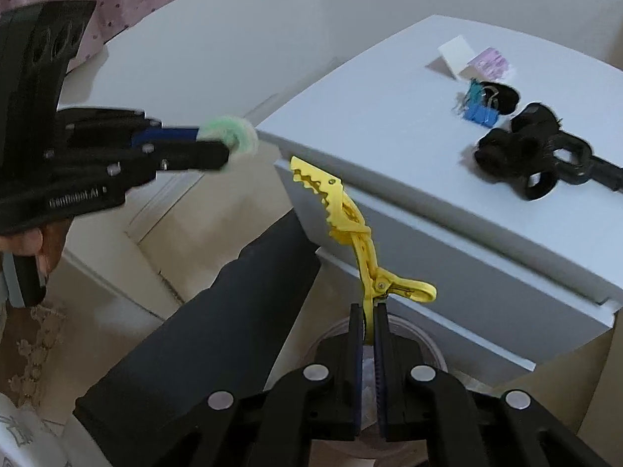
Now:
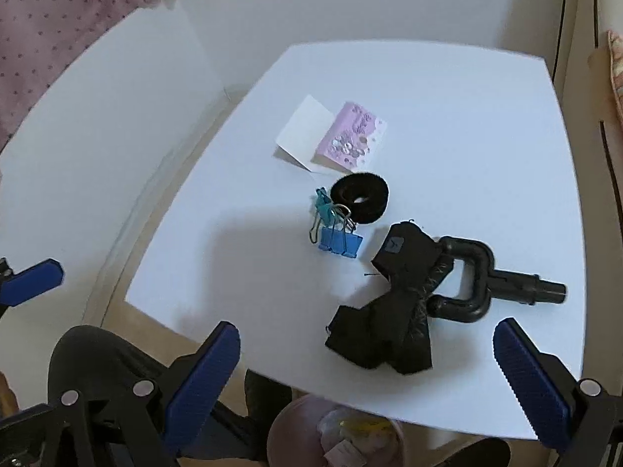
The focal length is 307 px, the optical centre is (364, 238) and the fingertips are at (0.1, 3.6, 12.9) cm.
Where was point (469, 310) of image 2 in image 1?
[577, 171]
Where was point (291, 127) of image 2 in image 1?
[447, 48]
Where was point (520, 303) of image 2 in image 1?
[608, 188]
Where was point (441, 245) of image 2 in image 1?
[558, 129]
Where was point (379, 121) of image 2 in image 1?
[511, 66]
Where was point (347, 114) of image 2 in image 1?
[489, 53]
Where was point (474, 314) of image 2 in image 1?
[580, 175]
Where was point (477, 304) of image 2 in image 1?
[582, 168]
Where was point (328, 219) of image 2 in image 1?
[476, 99]
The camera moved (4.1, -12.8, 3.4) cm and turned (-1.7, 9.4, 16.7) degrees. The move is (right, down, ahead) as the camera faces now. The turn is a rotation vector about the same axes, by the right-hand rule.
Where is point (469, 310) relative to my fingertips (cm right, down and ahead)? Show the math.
Same point in image 1: (577, 171)
Lens distortion: too large to triangulate
Estimated depth ≈ 15.6 cm
Right of the camera ≈ 5.7 cm
Down from the camera ≈ 3.9 cm
Offset = (right, down, depth) - fingertips = (5.7, 3.9, 15.6) - (0.1, 3.6, 12.9) = (5.6, 0.3, 2.7) cm
Between the fingers? no
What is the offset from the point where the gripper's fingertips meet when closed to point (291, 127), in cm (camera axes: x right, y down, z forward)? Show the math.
Same point in image 1: (447, 48)
Lens distortion: too large to triangulate
Estimated depth ≈ 22.7 cm
Right of the camera ≈ -5.7 cm
Down from the camera ≈ -8.9 cm
Offset = (right, down, depth) - fingertips = (-5.7, -8.9, 22.7) - (0.1, 3.6, 12.9) = (-5.8, -12.5, 9.8) cm
Between the fingers? no
